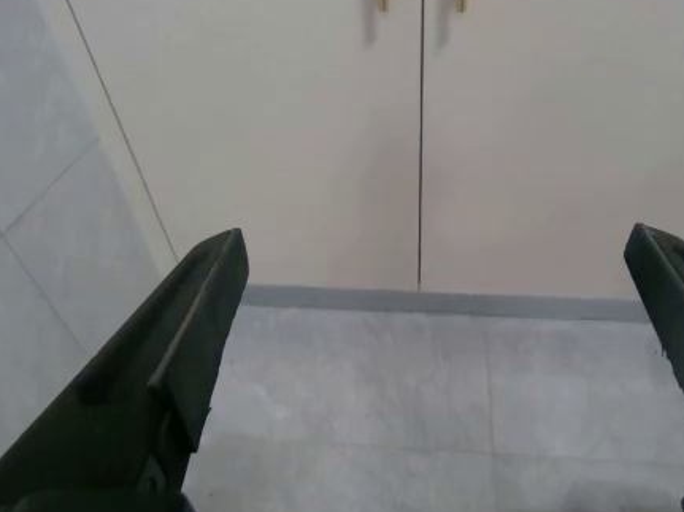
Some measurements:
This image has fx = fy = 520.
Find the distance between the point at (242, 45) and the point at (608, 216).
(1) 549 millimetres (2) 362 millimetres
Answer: 1
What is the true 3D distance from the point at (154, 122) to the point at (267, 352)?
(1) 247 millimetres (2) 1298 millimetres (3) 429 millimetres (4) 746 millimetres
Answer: 3
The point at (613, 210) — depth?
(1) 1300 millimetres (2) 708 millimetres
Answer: 2
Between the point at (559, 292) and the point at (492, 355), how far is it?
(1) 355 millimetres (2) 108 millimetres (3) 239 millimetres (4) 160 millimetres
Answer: 4
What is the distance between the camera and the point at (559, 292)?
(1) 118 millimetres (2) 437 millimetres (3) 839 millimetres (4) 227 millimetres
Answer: 3
